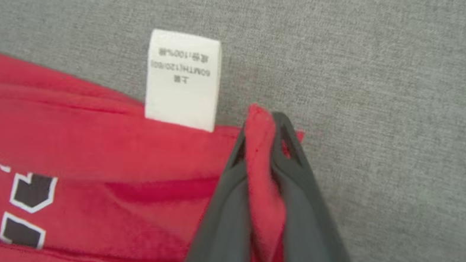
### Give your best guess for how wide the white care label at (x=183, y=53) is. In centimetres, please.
2.6 cm

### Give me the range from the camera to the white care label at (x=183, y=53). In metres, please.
0.098 m

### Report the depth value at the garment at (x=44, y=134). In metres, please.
0.146 m

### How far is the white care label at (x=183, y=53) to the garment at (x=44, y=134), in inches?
4.0 in

